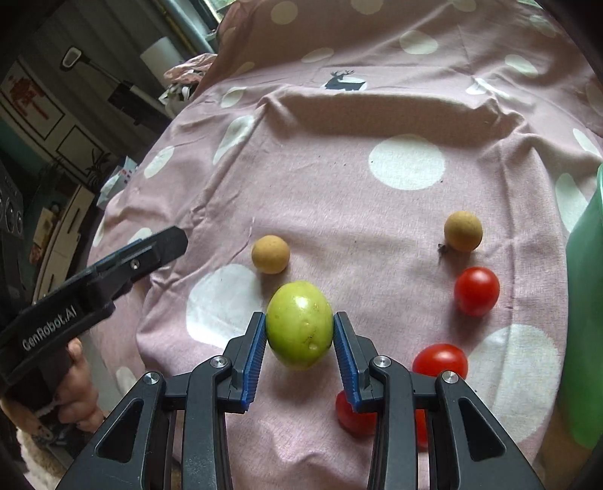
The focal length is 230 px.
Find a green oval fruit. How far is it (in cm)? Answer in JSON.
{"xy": [299, 323], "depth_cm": 10.5}
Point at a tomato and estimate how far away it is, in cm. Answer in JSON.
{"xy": [476, 290], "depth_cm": 9.4}
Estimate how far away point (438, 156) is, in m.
0.16
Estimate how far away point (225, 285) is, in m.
0.17
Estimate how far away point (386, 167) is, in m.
0.17
